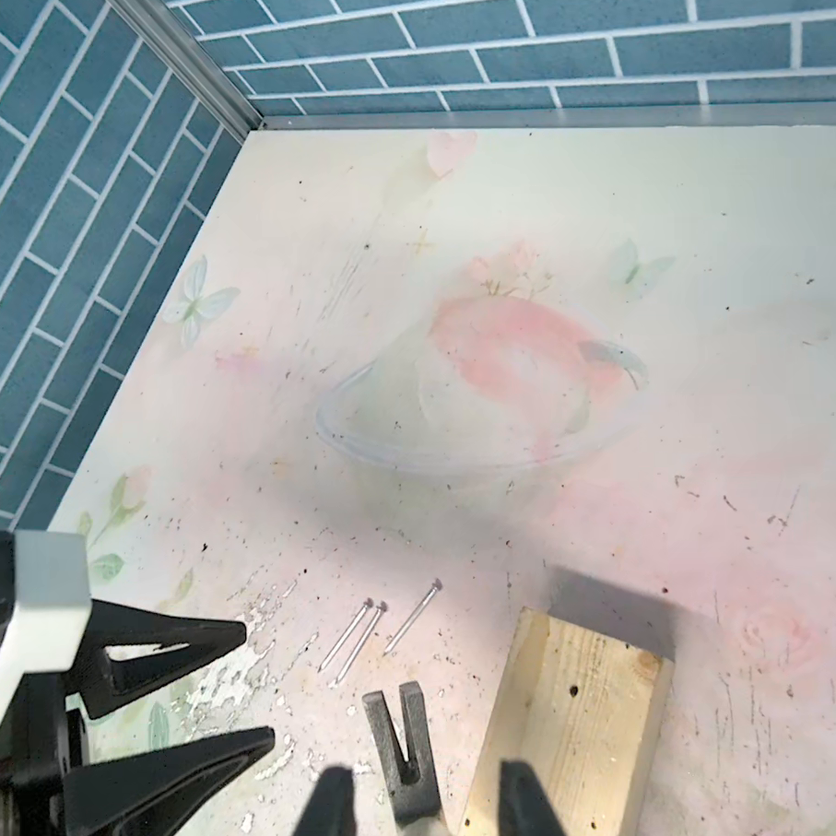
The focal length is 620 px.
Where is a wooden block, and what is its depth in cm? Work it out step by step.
Location: (583, 689)
Endpoints: (484, 742), (645, 784)
Span in pixels = √((645 − 484)² + (784 − 742)²) = 166 px
Real span ≈ 8.3 cm
Depth = focal length × real span ÷ span in pixels = 620 × 8.3 ÷ 166 = 31.0 cm
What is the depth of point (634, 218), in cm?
45.9
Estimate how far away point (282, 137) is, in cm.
72.4
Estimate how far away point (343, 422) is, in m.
0.529
